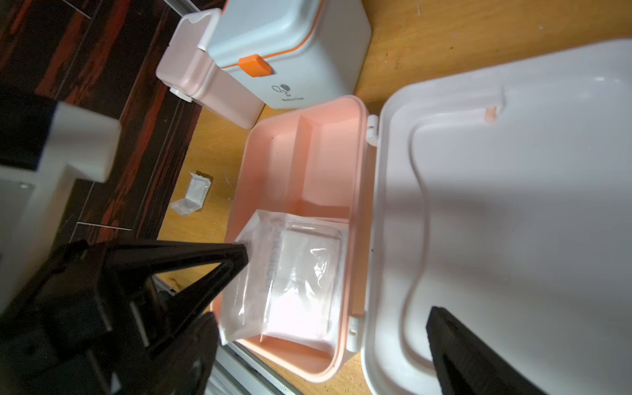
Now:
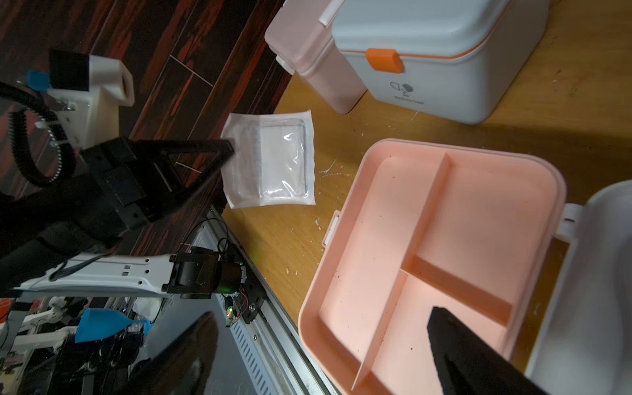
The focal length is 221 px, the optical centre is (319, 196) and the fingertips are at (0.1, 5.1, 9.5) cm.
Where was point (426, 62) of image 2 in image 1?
[282, 58]
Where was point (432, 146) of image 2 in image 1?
[291, 114]
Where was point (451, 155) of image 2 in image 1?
[305, 115]
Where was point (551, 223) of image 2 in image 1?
[361, 133]
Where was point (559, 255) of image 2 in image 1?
[373, 157]
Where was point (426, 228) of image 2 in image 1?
[303, 178]
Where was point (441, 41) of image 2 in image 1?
[282, 37]
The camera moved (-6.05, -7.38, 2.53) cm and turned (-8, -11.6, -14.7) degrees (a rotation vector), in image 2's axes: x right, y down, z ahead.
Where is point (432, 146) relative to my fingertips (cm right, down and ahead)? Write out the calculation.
In image 1: (291, 114)
Lens distortion: small
Without the rotation = (291, 114) rotated by (8, 11.6, 14.7) degrees = (363, 78)
Shift in x = 363 - 432 = -69 px
Pixels from centre = 363 - 319 = 44 px
Depth = (focal length · move right - pixels from centre · move ahead) / shift = (221 · (-6.05) - 44 · 2.53) / (-69) = (-1337.05 - 111.32) / (-69) = -1448.37 / (-69) = 21.0 cm
Right of the camera ≈ 10.7 cm
Down from the camera ≈ -4.3 cm
From the fingertips = (right, down, depth) - fingertips = (10.7, -4.3, 21.0) - (0.1, 5.1, 9.5) = (10.6, -9.4, 11.5) cm
Is that point where the fingertips would close? no
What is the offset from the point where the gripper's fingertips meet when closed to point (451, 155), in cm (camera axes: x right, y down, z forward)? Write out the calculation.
In image 1: (305, 115)
Lens distortion: small
Without the rotation = (305, 115) rotated by (8, 11.6, 14.7) degrees = (377, 81)
Shift in x = 377 - 451 = -74 px
Pixels from centre = 377 - 319 = 58 px
Depth = (focal length · move right - pixels from centre · move ahead) / shift = (221 · (-6.05) - 58 · 2.53) / (-74) = (-1337.05 - 146.74) / (-74) = -1483.79 / (-74) = 20.1 cm
Right of the camera ≈ 12.0 cm
Down from the camera ≈ -3.5 cm
From the fingertips = (right, down, depth) - fingertips = (12.0, -3.5, 20.1) - (0.1, 5.1, 9.5) = (11.9, -8.6, 10.6) cm
Is that point where the fingertips would close? no
